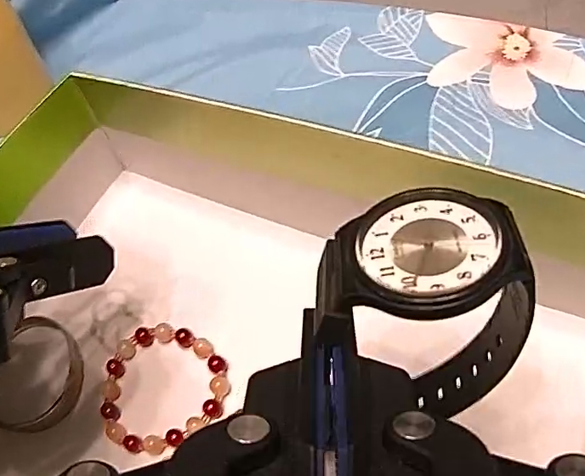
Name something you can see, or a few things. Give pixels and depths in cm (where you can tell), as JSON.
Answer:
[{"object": "black wristwatch", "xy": [428, 254], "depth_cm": 11.0}, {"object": "bead bracelet", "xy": [168, 386]}, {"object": "metal bangle", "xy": [32, 377]}]

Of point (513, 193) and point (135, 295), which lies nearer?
point (513, 193)

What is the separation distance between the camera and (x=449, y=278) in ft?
0.345

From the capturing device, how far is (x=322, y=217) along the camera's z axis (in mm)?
224

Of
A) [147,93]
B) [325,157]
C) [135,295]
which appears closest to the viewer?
[325,157]

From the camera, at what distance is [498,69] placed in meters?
0.291

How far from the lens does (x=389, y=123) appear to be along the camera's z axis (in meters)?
0.279

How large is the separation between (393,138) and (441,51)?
8.2cm

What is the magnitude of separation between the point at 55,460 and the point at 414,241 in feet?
0.605

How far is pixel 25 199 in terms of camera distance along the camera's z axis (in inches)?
9.19

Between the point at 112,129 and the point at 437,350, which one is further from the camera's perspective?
the point at 112,129

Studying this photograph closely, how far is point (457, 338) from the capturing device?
0.202 metres

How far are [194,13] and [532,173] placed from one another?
0.277 m

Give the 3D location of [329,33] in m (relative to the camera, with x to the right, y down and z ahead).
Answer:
(0.024, -0.136, 0.330)

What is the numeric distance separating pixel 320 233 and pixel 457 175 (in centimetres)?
8.4

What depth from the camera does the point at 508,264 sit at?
103mm

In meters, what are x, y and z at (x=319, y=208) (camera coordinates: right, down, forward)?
(0.011, -0.012, 0.219)

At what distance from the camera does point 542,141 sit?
252 mm
